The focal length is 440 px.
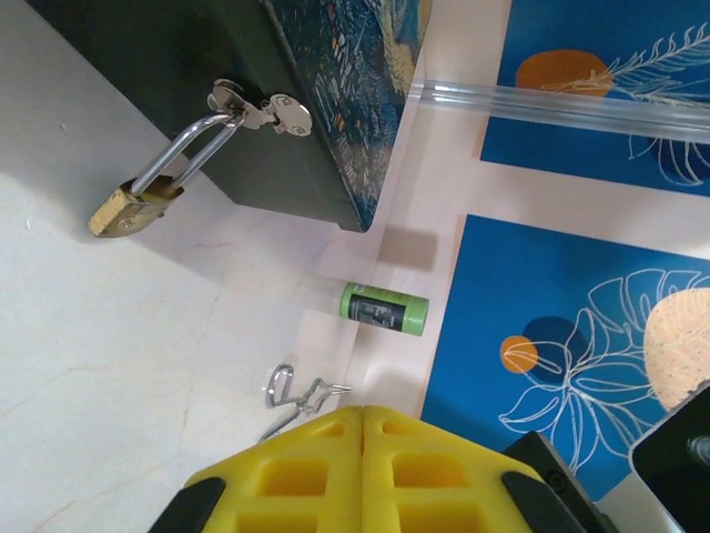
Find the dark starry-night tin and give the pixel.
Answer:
[323, 100]

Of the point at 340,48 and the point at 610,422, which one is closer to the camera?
the point at 340,48

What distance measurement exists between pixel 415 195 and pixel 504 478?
2.594ft

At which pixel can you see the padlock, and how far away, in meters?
(125,210), 0.160 meters

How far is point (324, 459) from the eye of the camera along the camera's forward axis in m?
0.070

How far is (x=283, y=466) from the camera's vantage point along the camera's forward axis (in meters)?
0.072

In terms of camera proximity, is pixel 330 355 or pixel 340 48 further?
pixel 330 355

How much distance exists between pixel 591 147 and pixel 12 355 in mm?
890

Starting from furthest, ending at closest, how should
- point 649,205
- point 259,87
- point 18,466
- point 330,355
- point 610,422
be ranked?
point 649,205 → point 610,422 → point 330,355 → point 18,466 → point 259,87

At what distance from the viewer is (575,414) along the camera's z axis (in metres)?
0.689

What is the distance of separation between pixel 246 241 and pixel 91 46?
0.161 metres

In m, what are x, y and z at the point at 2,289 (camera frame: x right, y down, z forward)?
(-0.117, 0.008, 0.143)

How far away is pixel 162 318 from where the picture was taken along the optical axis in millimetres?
226

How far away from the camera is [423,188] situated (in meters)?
0.833

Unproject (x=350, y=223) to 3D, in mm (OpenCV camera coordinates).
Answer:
(-3, -22, 238)

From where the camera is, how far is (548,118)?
81.9cm

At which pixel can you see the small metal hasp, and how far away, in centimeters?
(267, 109), 14.5 centimeters

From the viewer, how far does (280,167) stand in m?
0.195

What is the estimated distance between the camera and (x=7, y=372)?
0.151 meters

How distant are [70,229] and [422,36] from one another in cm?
23.1

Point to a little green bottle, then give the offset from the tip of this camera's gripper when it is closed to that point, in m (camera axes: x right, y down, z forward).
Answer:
(383, 308), offset (0.033, 0.021, 0.455)
